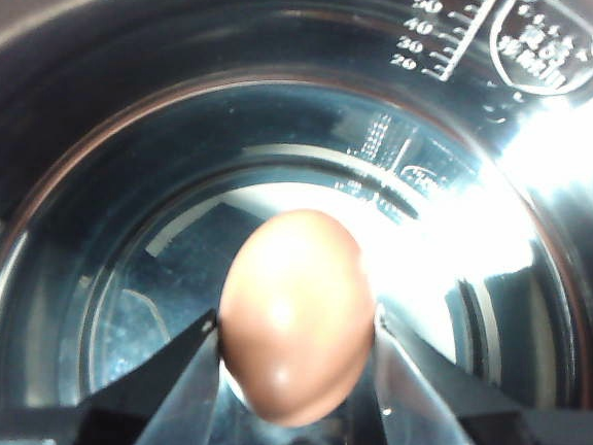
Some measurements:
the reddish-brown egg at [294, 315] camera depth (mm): 106
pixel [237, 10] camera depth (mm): 132
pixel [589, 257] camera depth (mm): 137
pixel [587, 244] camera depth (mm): 136
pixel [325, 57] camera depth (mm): 147
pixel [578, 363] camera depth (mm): 141
